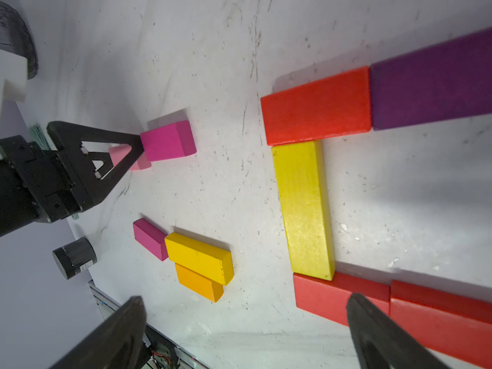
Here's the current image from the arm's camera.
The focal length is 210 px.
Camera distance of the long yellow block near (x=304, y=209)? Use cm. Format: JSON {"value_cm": 14}
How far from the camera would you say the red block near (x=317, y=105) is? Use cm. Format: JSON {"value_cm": 12}
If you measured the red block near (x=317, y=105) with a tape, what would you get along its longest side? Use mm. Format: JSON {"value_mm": 58}
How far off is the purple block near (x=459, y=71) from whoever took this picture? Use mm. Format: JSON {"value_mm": 83}
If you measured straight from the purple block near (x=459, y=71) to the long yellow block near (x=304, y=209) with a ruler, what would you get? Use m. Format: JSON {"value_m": 0.09}
